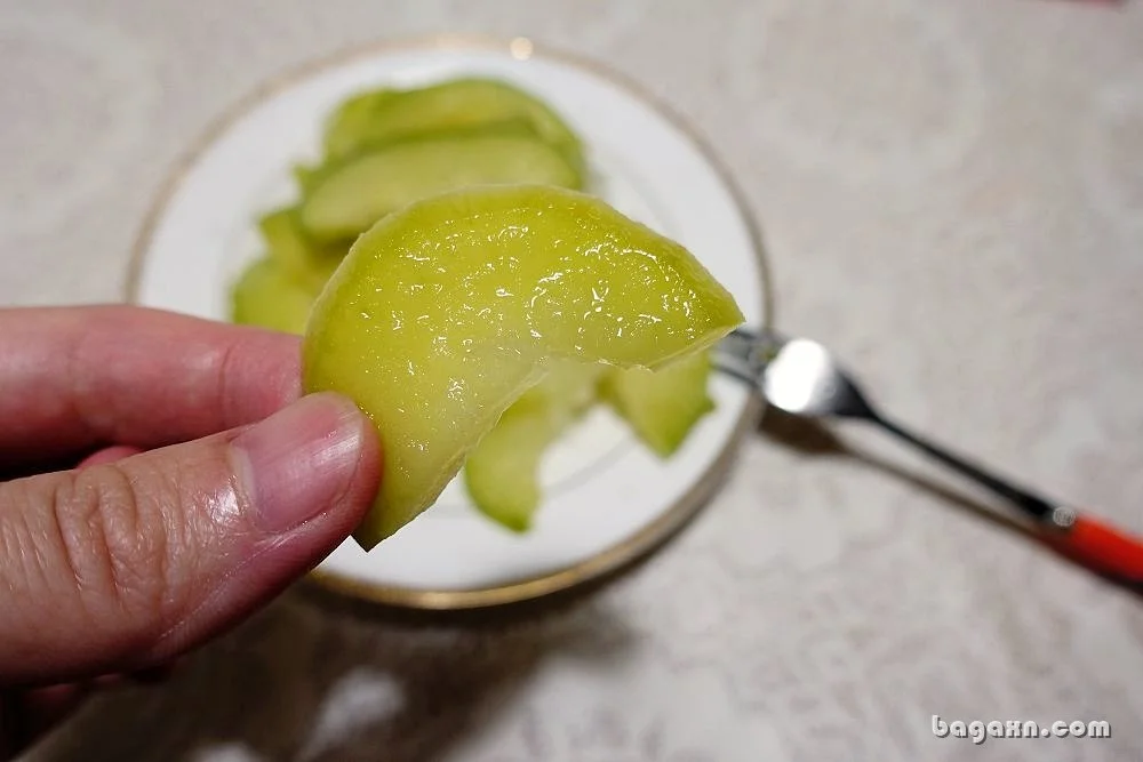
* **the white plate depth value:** 24.6 cm
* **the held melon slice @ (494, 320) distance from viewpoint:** 17.2 cm
